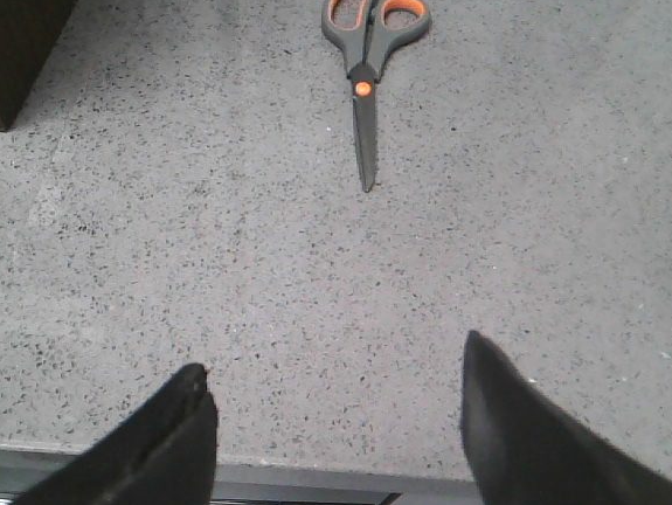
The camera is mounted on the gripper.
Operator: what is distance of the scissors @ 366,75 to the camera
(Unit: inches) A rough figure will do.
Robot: Around 15 inches
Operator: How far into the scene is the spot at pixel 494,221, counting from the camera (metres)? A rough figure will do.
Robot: Around 0.34 metres
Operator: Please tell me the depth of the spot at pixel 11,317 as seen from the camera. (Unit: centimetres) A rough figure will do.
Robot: Around 27 centimetres
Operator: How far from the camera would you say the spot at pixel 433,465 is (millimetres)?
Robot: Around 260 millimetres
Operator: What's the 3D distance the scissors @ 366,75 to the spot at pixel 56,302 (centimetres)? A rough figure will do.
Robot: Around 23 centimetres
